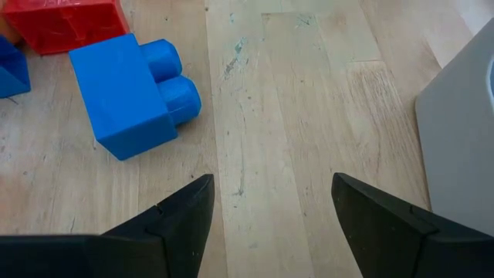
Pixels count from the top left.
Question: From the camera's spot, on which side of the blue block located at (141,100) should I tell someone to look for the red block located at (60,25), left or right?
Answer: left

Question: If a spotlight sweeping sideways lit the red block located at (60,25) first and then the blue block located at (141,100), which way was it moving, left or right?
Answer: right

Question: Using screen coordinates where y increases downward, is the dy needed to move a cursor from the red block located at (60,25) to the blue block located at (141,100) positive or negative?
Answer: positive

